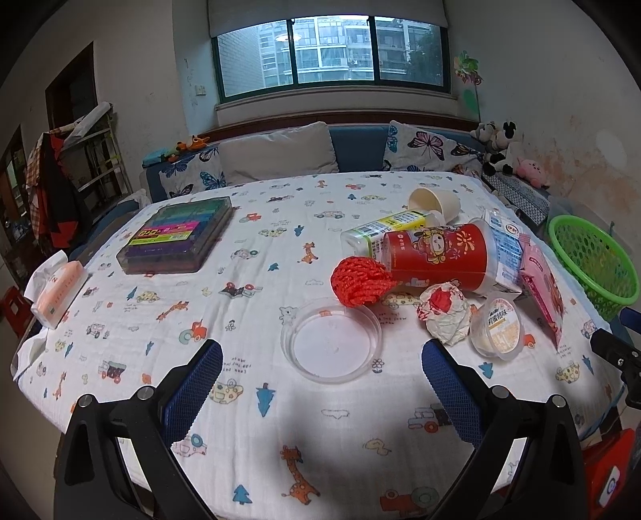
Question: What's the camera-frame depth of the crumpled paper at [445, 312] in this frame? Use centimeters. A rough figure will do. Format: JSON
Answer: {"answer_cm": 20}

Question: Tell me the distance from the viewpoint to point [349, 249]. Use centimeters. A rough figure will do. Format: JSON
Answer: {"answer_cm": 29}

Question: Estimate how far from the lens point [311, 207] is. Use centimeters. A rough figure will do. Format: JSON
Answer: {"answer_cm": 47}

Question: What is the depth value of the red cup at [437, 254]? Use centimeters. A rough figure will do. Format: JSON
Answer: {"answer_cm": 22}

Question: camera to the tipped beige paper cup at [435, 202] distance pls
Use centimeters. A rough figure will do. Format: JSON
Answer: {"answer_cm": 34}

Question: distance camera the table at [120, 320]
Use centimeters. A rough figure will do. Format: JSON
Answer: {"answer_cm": 27}

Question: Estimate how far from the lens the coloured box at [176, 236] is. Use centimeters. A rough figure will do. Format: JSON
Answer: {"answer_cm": 36}

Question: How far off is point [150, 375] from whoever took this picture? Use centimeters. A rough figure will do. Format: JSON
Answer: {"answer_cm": 21}

